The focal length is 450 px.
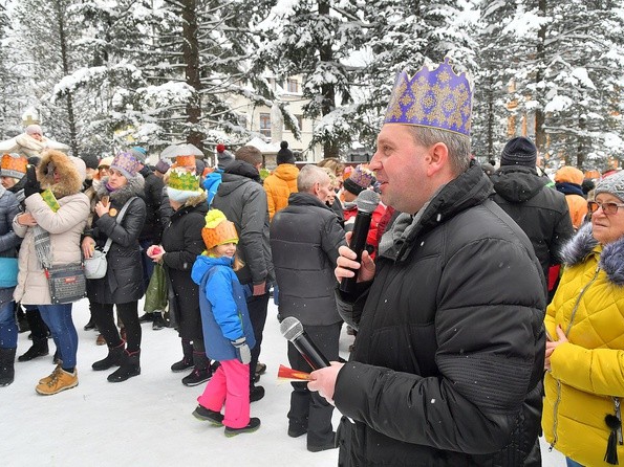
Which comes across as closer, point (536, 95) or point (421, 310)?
point (421, 310)

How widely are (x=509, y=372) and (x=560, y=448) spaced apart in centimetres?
153

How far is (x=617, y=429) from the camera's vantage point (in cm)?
207

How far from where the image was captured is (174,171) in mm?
4515

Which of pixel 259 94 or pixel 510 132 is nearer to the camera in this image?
pixel 259 94

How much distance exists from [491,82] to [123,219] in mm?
20982

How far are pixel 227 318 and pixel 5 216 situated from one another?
288 cm

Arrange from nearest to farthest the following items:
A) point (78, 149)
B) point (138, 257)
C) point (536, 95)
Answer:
point (138, 257) → point (536, 95) → point (78, 149)

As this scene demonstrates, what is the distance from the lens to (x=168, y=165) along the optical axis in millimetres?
7903

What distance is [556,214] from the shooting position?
3771 mm

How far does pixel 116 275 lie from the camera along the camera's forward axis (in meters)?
4.63

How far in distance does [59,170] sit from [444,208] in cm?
427

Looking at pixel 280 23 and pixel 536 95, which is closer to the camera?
pixel 280 23

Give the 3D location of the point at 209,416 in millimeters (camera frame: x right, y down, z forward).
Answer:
(-908, 1614, 3902)

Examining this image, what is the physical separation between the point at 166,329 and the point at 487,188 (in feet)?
19.2

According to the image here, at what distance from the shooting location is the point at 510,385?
46.3 inches

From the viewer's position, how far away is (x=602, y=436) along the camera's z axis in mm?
2119

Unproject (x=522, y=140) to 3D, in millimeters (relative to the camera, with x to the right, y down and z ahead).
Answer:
(1847, -814, 3963)

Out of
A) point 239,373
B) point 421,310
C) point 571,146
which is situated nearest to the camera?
point 421,310

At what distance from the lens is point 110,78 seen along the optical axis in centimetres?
1256

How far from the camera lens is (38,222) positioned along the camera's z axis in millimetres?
4239

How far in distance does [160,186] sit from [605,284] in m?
5.34

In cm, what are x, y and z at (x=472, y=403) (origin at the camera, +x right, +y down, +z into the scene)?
(42, 45, 118)
